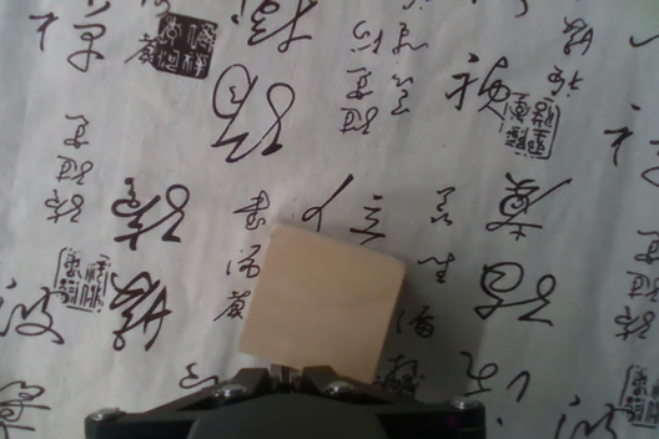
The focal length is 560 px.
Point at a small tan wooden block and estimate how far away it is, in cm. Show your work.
Location: (326, 291)
Opposite edges: (256, 286), (388, 325)
Apparent span = sqrt((388 - 256)**2 + (325 - 286)**2) = 138 px
Physical span ~ 6.0 cm
Distance = focal length * physical span / apparent span = 560 * 6.0 / 138 = 24.3 cm
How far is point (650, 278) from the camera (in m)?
0.303
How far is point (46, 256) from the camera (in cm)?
30.9
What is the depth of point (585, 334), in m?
0.305
